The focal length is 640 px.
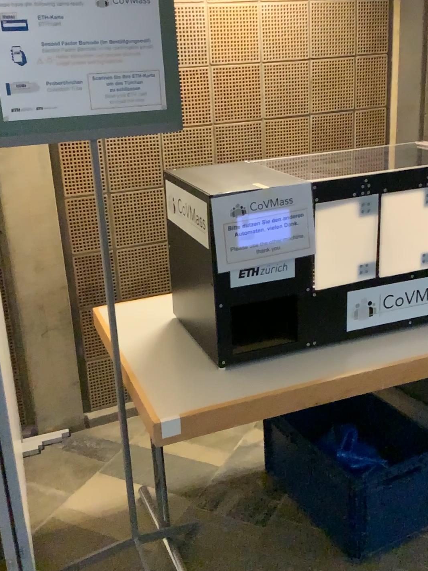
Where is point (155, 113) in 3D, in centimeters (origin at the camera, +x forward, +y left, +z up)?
(168, 16, 45)

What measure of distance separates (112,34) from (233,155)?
4.58ft

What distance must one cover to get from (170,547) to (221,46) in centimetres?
201

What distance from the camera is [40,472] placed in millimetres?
2708

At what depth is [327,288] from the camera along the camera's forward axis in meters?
1.90

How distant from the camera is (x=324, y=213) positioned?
5.99 feet

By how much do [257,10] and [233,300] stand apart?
1585 millimetres

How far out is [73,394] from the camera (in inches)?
116

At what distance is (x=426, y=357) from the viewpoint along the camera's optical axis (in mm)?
1923

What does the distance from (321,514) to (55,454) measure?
1193 mm

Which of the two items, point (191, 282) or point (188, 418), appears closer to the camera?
point (188, 418)

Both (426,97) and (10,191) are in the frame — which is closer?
(10,191)

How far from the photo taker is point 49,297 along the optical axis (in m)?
2.77

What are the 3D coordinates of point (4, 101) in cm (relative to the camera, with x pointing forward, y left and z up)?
(154, 51, 45)

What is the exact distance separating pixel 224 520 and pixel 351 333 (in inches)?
34.2

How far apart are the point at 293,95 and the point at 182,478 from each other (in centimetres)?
176

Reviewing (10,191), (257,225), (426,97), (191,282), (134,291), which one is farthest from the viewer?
(426,97)

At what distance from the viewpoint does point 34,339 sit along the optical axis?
2816 millimetres

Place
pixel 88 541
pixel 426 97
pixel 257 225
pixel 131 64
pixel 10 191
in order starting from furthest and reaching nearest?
1. pixel 426 97
2. pixel 10 191
3. pixel 88 541
4. pixel 257 225
5. pixel 131 64

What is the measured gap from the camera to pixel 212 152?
2905 mm

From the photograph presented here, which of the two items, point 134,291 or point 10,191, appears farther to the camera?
point 134,291

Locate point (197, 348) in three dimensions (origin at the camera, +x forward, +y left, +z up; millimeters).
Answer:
(2002, 51, -194)

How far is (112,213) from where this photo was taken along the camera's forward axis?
9.10ft
